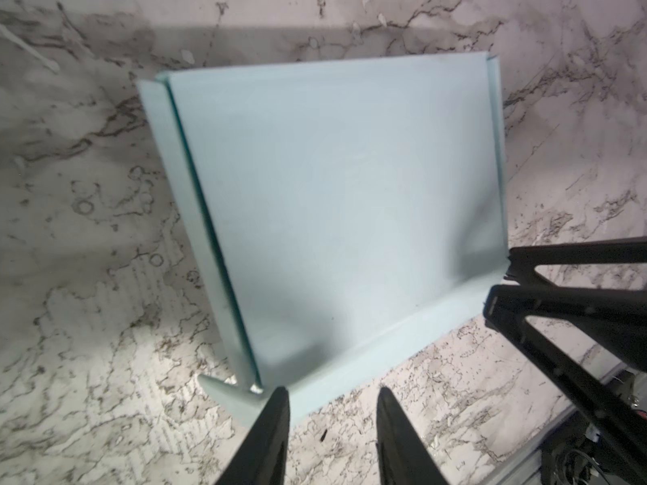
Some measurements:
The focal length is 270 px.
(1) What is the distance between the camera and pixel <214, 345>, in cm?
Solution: 13.5
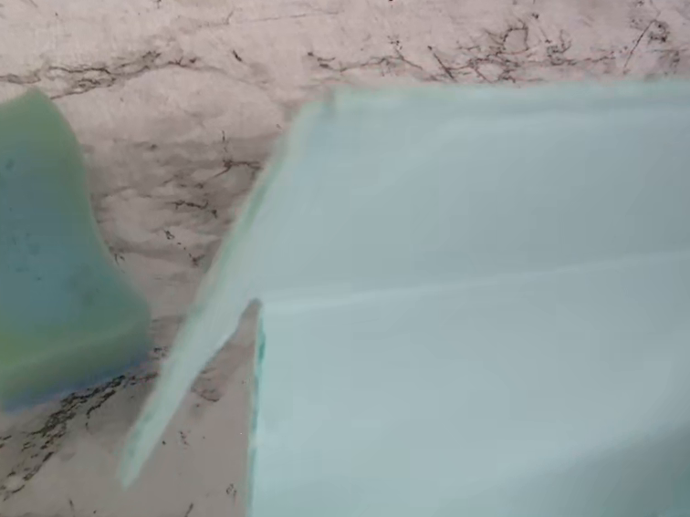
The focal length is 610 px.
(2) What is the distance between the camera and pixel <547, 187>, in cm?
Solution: 8.7
